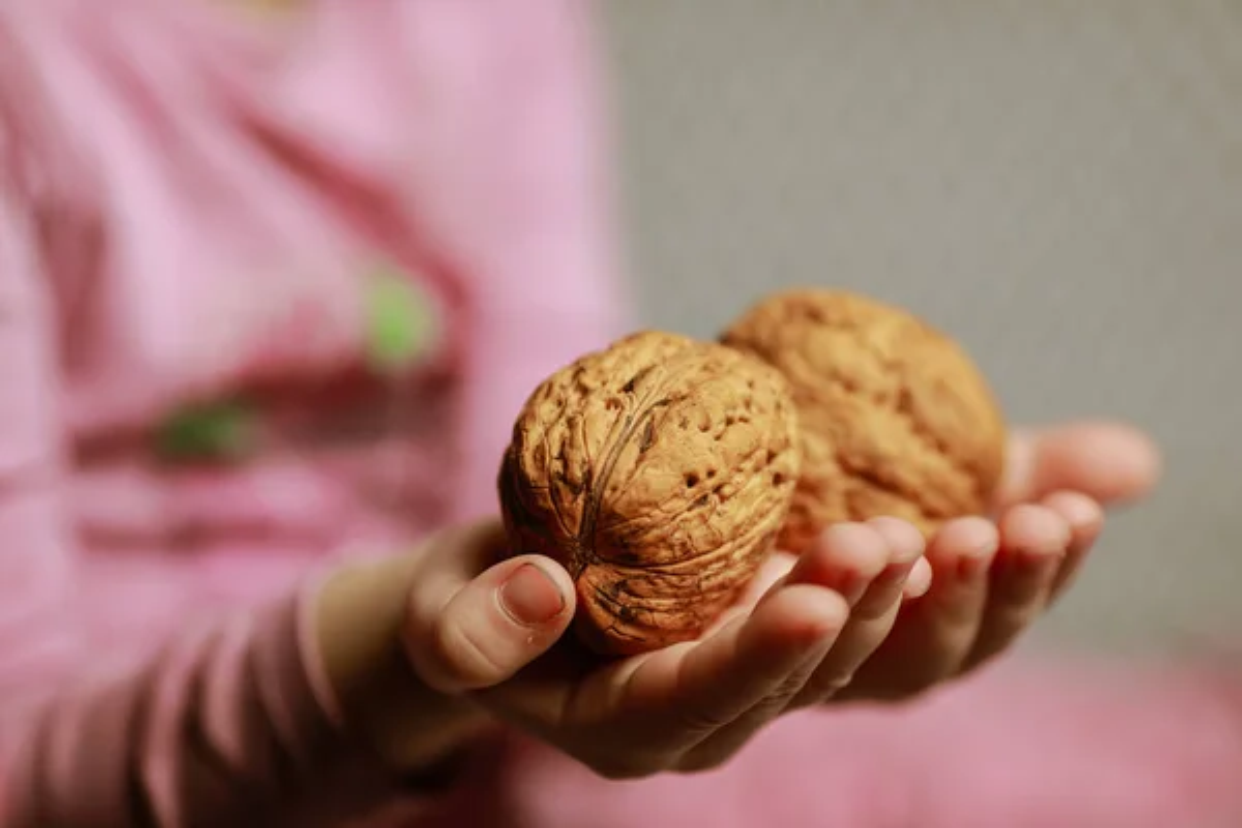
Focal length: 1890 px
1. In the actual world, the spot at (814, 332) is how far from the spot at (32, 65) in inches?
6
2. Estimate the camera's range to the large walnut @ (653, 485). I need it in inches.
9
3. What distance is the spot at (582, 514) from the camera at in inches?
9
